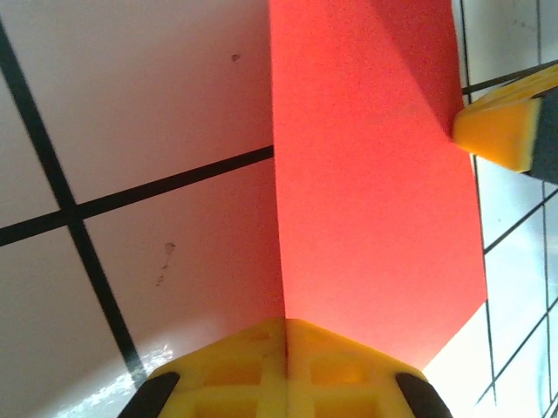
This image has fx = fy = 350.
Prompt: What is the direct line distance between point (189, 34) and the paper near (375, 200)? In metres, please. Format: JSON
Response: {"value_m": 0.097}

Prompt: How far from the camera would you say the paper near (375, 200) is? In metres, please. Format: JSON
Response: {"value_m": 0.150}

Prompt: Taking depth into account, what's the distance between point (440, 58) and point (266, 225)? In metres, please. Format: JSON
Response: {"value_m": 0.127}

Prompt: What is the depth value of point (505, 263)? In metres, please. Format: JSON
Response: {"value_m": 0.235}

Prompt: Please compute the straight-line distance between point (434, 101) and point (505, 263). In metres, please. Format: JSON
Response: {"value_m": 0.137}

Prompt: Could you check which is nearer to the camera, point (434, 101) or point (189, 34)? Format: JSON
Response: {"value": "point (189, 34)"}

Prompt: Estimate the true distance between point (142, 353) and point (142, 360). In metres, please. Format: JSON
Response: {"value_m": 0.002}

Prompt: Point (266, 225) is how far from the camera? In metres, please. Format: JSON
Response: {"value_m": 0.120}

